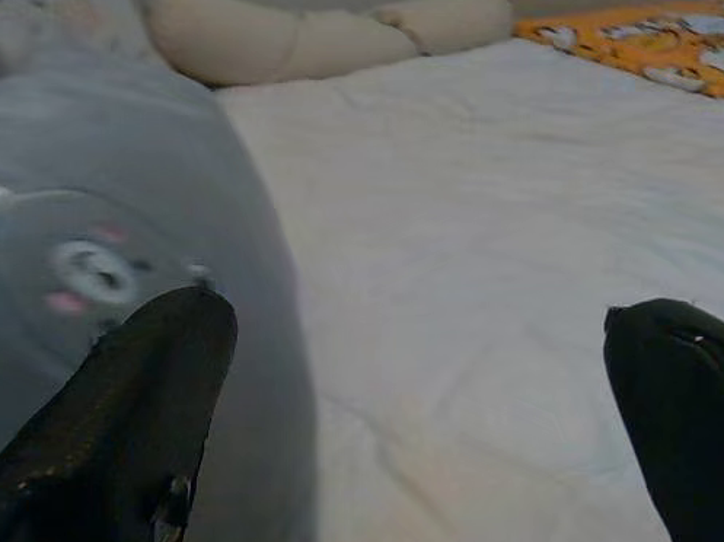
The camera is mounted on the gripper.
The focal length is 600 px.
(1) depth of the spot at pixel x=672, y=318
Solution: 0.087 m
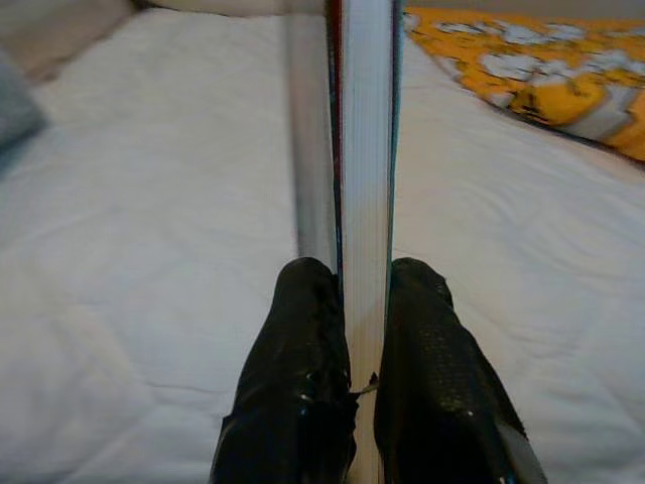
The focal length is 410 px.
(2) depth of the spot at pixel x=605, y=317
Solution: 0.376 m
